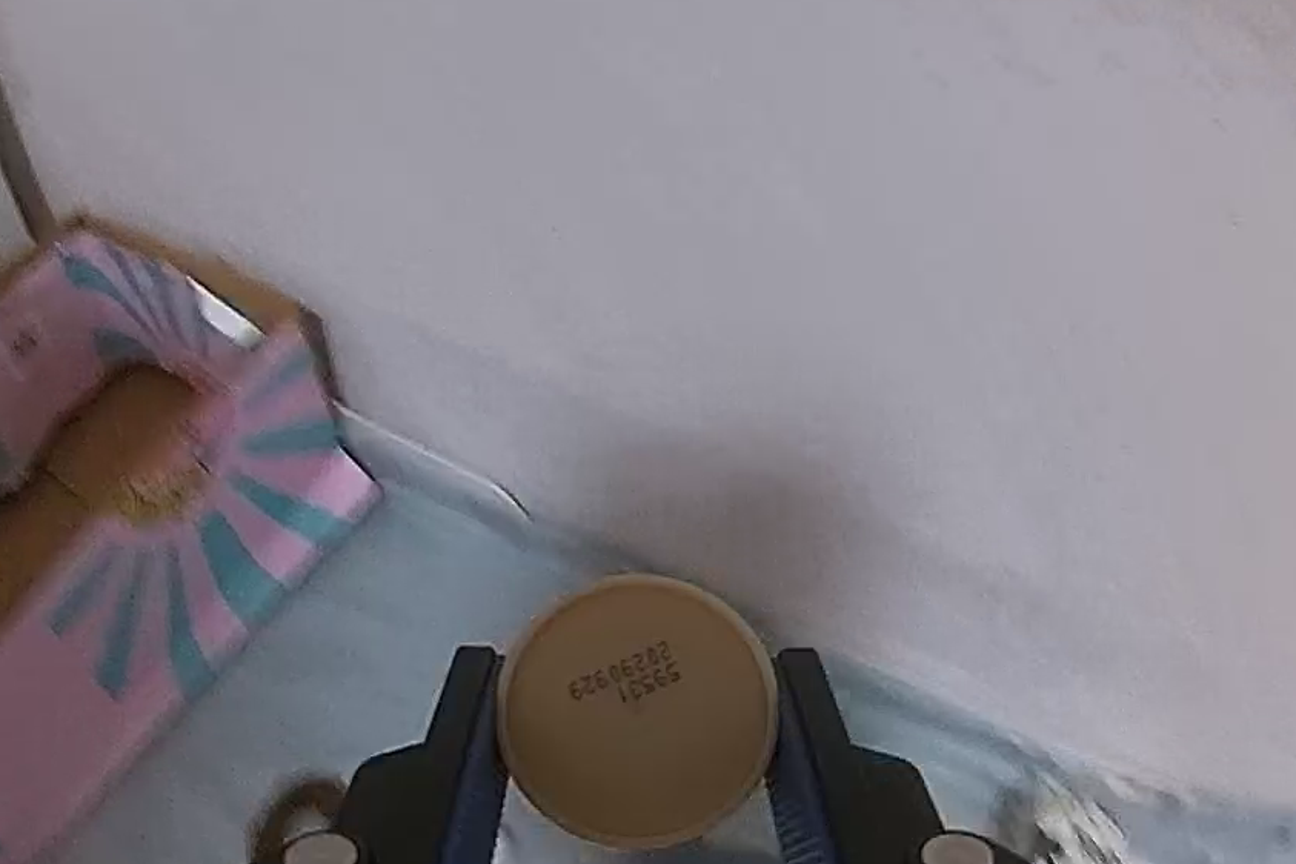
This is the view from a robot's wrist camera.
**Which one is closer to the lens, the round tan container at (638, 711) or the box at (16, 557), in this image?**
Looks like the round tan container.

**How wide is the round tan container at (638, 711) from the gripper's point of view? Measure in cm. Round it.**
Best guess: 3 cm.

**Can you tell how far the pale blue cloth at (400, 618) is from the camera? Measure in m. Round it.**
Somewhere near 0.35 m.

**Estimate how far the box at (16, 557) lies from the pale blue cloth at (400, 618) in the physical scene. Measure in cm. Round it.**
~20 cm

